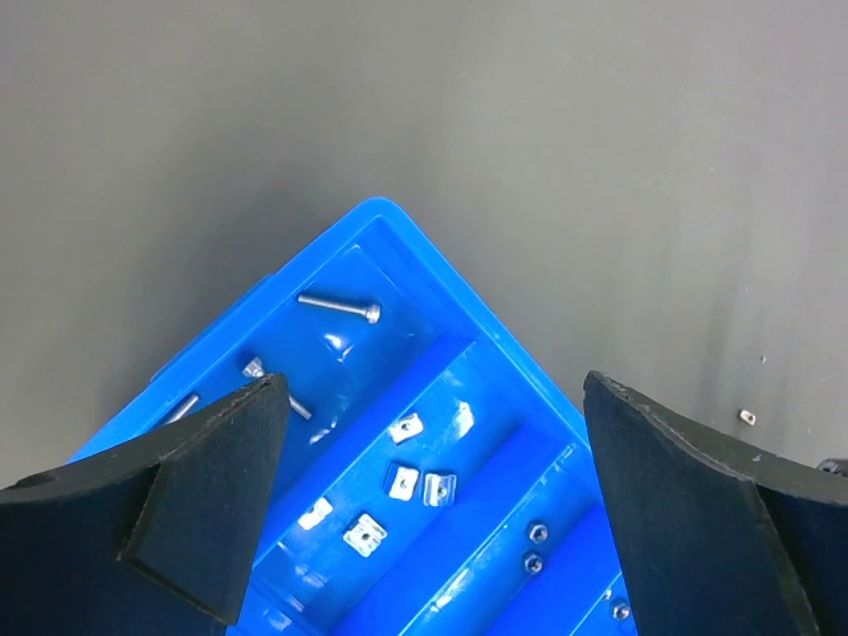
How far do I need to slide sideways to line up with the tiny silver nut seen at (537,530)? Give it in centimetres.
right by 7.1 cm
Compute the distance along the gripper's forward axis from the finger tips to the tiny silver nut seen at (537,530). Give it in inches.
1.3 in
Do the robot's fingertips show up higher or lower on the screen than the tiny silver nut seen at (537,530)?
higher
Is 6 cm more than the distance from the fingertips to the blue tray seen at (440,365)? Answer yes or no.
no
